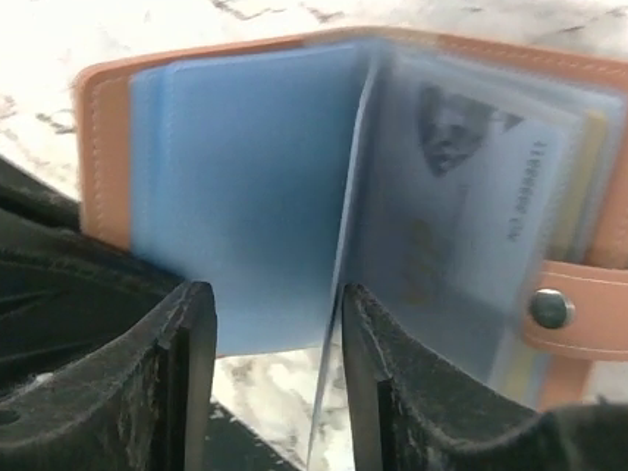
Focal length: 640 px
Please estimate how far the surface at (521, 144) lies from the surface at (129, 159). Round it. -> About 9cm.
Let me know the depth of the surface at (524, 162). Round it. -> The depth is 14cm.
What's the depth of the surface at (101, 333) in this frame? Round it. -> It's about 16cm away.
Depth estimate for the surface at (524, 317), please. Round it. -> Looks like 15cm.
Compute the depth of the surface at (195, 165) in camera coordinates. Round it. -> It's 15cm away.
